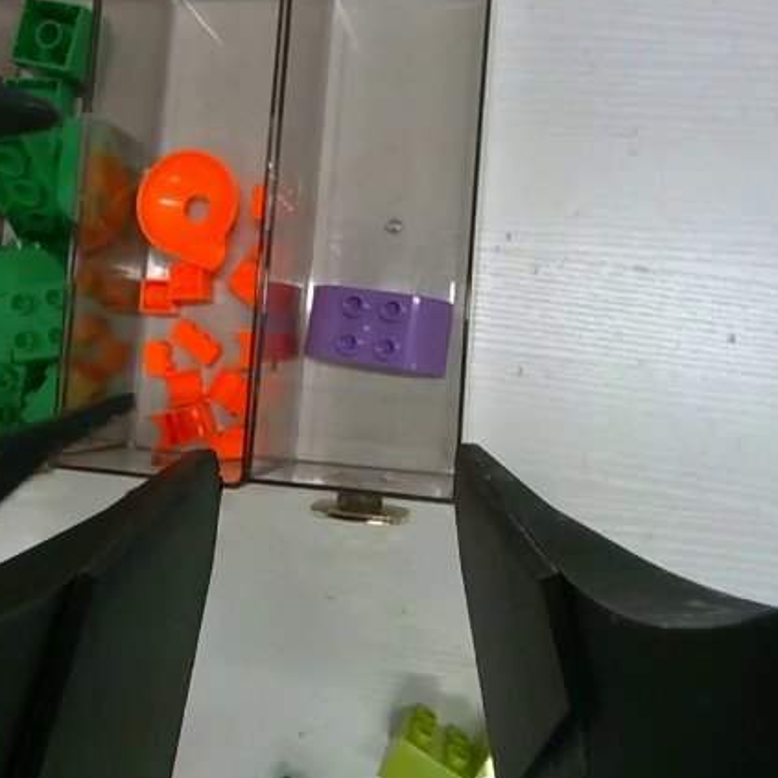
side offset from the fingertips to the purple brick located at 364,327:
0.3 in to the right.
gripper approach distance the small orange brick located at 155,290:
6.5 in.
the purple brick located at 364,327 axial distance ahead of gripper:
5.0 in.
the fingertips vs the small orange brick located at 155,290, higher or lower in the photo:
Lower.
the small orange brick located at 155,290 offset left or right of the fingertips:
3.5 in to the left.
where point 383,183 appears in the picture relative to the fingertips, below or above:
Above.
